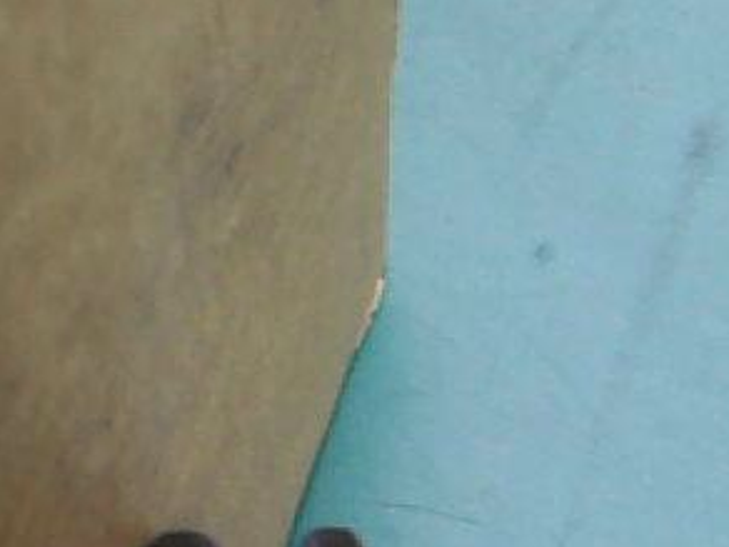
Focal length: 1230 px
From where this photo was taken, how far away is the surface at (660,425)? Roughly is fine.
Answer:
226 mm
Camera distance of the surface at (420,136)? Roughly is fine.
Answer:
250 mm
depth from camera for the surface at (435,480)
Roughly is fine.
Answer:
224 mm
